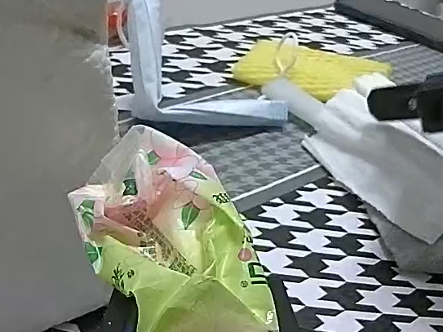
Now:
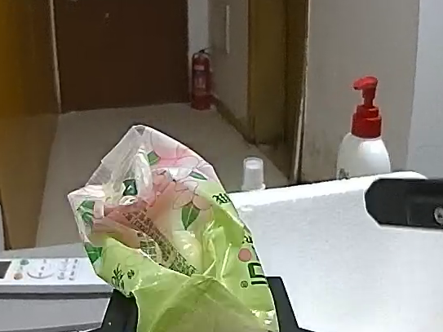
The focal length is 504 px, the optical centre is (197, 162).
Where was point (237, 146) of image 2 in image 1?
hidden
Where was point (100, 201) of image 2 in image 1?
moved
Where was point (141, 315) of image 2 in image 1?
on the gripper
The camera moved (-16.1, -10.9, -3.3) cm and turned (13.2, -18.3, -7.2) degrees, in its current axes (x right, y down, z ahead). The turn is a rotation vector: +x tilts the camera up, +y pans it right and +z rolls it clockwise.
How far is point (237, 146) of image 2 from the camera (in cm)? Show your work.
Same point in image 1: hidden, so can't triangulate
Depth by eye ≈ 309.4 cm
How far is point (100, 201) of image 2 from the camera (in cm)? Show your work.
Same point in image 1: it moved, so can't triangulate
Depth by eye ≈ 12.2 cm
